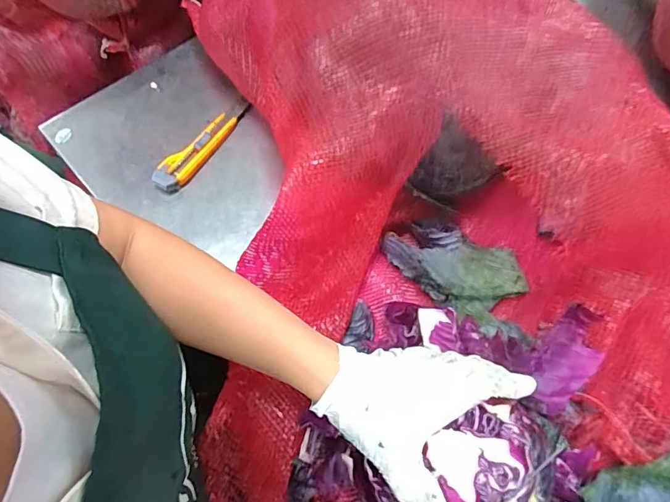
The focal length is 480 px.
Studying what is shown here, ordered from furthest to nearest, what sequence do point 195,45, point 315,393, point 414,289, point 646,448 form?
1. point 195,45
2. point 414,289
3. point 646,448
4. point 315,393

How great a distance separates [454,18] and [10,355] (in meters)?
0.47

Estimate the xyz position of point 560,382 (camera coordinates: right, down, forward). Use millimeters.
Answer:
(225, 132, 499)

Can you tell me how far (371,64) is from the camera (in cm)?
47.9

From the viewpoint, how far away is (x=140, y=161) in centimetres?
61.5

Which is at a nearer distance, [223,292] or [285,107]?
[223,292]

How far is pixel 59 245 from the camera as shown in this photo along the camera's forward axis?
0.905 feet

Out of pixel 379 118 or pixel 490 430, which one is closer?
pixel 490 430

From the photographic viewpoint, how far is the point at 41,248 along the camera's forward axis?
265 millimetres

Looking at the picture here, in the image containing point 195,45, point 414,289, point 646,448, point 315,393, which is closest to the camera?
point 315,393

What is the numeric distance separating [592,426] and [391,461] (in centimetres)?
24.4

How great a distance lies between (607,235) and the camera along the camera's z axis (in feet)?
1.73

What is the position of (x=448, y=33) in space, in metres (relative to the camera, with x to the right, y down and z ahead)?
(0.110, -0.212, 0.474)

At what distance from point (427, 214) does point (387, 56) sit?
0.611 feet

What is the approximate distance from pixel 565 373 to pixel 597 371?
0.03 meters

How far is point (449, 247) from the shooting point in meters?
0.54

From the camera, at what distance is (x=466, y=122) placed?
464 millimetres

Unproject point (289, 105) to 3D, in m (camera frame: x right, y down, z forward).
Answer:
(-0.048, -0.154, 0.501)

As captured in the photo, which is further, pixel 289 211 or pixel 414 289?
pixel 414 289

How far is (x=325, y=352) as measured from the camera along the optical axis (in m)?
0.37

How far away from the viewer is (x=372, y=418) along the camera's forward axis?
0.35m

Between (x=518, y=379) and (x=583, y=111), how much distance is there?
0.26 meters

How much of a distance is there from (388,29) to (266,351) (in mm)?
332
